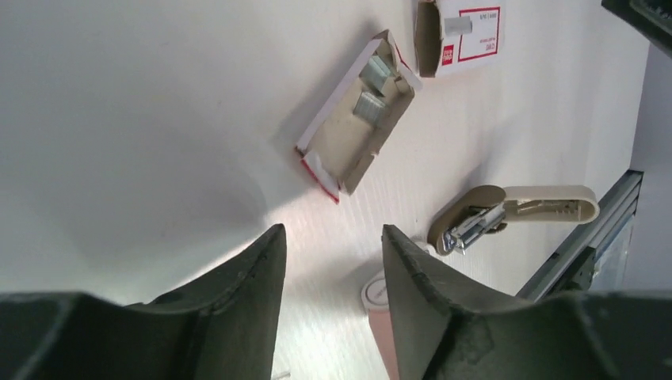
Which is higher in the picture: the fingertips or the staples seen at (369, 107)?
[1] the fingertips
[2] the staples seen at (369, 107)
2
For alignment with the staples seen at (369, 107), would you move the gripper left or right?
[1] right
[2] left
1
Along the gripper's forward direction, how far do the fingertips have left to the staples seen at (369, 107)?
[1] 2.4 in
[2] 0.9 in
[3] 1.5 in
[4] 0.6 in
1
